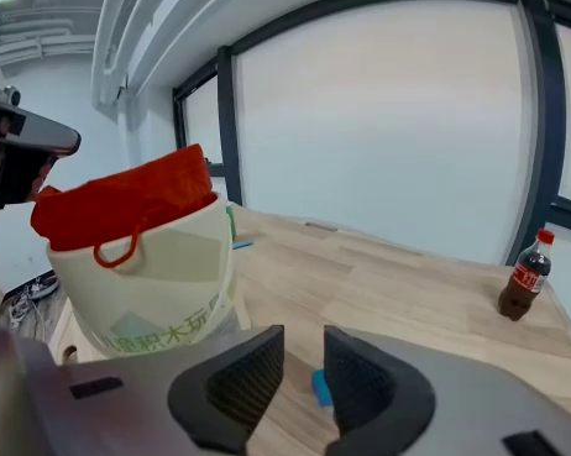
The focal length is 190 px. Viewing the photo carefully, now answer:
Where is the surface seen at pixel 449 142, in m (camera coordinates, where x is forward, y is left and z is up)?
(0.532, -0.619, 0.336)

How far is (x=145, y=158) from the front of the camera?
6.305ft

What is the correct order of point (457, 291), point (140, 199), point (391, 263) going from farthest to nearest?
point (391, 263), point (457, 291), point (140, 199)

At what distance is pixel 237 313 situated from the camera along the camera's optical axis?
192 millimetres

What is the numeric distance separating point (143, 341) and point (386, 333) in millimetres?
278

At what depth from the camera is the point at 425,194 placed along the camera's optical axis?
65.1cm

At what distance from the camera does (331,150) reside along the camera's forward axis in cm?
86.7

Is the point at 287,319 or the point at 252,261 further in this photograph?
the point at 252,261

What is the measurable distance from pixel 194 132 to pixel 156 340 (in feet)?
6.46

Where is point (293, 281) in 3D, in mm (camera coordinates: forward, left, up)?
(350, -15, -102)

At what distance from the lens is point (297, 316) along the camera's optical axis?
0.27 metres

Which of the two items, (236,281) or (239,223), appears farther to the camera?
(239,223)

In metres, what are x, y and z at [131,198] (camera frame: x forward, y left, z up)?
(0.089, 0.086, 0.017)

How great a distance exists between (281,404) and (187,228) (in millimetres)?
195

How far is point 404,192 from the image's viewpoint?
2.314 feet

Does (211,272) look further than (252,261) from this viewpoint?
No

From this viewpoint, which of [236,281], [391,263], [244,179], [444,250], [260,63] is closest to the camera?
[236,281]

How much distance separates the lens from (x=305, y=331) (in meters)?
0.24

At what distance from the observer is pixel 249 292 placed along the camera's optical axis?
1.070 feet

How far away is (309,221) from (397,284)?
0.39m

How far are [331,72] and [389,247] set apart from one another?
84.7cm

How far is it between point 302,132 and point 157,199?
988 mm

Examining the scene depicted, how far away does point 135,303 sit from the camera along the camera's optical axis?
0.10 metres
